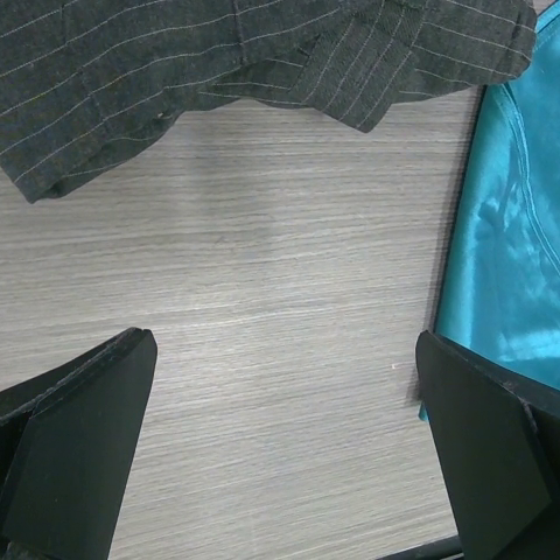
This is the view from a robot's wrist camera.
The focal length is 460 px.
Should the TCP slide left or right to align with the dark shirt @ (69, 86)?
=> left
